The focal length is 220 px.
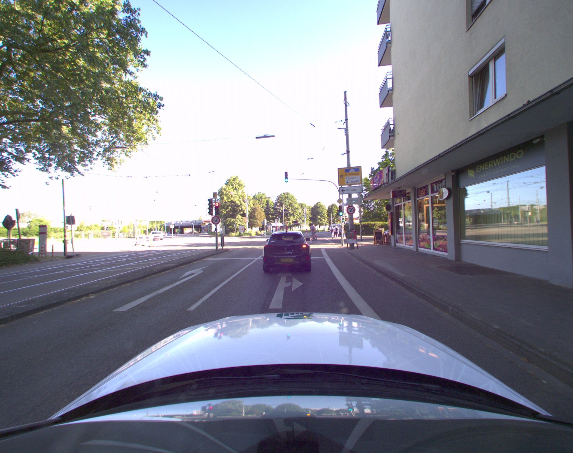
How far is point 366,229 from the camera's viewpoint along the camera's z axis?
33.8m

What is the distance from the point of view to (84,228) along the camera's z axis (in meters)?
63.0

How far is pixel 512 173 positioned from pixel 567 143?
1412 millimetres

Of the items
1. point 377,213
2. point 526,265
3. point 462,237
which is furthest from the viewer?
point 377,213

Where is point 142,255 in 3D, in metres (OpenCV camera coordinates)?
(-9.56, 1.89, 15.15)

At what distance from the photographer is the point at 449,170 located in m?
7.84

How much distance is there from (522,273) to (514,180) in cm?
259

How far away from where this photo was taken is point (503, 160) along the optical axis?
5.76 meters

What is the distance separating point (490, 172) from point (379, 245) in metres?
9.53

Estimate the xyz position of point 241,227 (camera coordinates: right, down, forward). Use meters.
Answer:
(-10.66, 0.31, 54.00)

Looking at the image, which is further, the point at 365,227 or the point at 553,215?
the point at 365,227

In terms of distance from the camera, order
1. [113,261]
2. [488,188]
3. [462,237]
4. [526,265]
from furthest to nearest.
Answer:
[113,261], [462,237], [488,188], [526,265]

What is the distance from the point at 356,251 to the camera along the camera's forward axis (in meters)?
12.7

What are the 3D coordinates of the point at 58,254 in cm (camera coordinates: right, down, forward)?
(-1790, 220, 1801)

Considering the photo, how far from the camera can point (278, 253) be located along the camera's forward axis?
7541 mm

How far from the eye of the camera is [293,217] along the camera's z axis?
77267mm

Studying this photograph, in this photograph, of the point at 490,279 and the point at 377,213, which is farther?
the point at 377,213

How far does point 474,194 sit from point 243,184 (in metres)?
54.1

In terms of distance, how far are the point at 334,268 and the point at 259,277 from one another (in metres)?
2.74

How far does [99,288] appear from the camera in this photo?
5.73 metres

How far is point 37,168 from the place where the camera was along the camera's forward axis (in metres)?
20.3

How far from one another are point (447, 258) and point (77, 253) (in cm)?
2548

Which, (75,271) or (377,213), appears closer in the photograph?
(75,271)
